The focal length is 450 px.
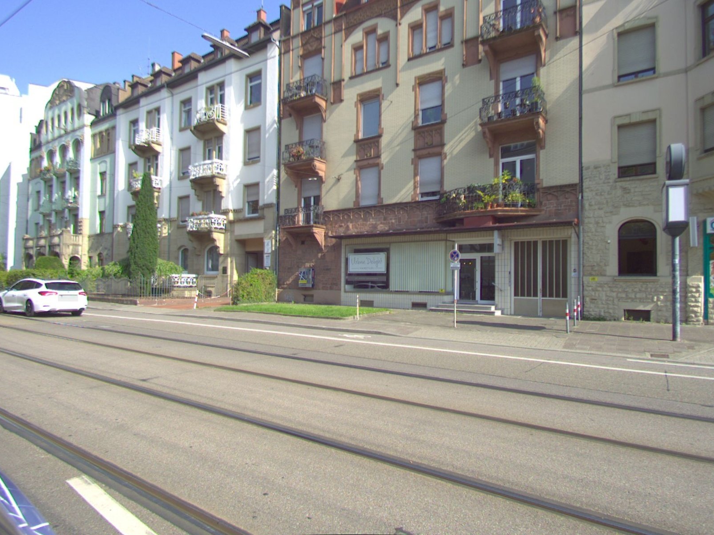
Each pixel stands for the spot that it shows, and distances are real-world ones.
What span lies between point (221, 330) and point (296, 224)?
1264 cm

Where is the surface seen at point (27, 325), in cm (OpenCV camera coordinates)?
(-1032, 176, 1393)

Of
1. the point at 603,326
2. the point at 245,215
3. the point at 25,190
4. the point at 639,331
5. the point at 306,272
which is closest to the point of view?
the point at 639,331

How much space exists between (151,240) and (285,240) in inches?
303

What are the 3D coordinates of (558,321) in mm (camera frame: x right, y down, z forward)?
(7474, 1944, 16548)

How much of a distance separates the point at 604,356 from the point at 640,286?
6762 millimetres

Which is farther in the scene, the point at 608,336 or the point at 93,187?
the point at 93,187

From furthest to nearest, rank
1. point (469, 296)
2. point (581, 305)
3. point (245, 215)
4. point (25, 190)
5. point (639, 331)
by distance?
1. point (25, 190)
2. point (245, 215)
3. point (469, 296)
4. point (581, 305)
5. point (639, 331)

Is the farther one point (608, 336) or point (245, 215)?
point (245, 215)

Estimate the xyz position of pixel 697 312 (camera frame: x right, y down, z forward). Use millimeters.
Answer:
(11211, 1442, 14665)

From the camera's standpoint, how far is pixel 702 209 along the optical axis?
1472 centimetres

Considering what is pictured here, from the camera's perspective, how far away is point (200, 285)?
3016cm

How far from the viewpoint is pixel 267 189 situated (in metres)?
26.8

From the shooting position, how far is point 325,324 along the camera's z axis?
1603 cm

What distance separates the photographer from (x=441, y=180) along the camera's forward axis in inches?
805

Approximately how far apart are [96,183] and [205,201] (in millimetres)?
16658

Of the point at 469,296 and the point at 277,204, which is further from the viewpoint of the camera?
the point at 277,204

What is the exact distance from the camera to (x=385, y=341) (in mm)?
12342

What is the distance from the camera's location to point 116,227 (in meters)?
37.4

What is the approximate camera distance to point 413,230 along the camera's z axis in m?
21.1

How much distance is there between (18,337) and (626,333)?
54.3ft

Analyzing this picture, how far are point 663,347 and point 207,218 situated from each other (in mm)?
24809

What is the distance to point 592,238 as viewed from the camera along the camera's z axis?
1671 centimetres
